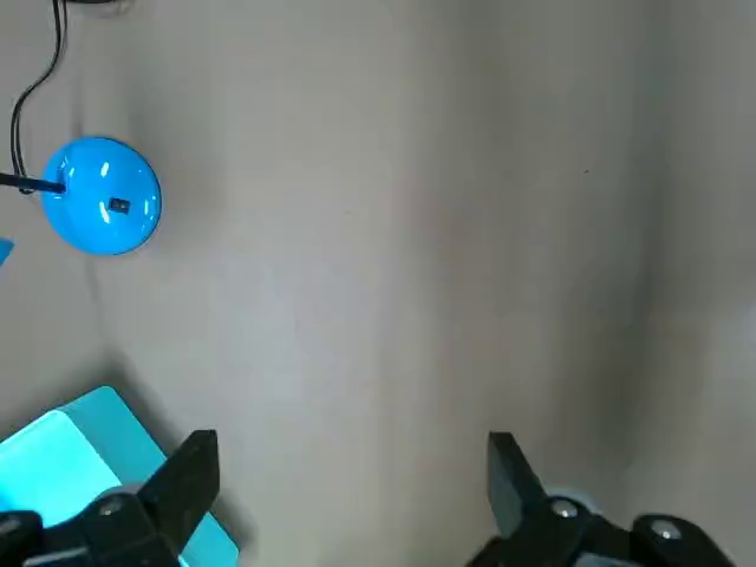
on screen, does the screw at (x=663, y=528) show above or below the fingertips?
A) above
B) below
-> B)
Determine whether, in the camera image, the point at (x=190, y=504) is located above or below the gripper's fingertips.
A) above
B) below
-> B)
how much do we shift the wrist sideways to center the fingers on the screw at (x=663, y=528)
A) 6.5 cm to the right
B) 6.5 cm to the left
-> A)
